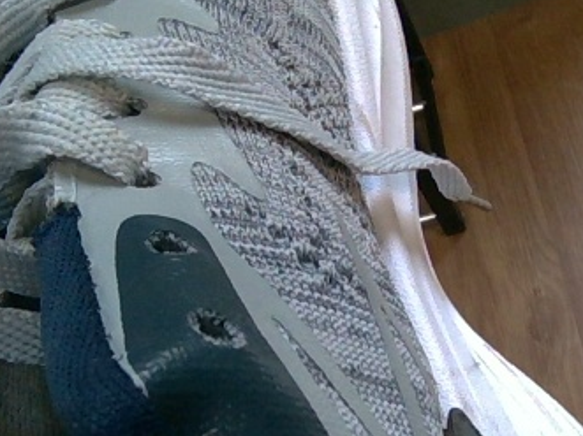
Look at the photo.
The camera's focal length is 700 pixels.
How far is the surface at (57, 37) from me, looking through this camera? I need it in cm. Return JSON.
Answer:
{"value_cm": 10.9}
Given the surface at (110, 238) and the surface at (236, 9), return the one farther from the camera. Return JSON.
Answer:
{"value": "surface at (236, 9)"}
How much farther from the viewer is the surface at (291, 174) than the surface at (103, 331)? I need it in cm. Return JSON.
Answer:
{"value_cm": 3.4}
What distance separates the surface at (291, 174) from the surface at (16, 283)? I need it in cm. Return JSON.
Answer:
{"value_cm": 3.9}
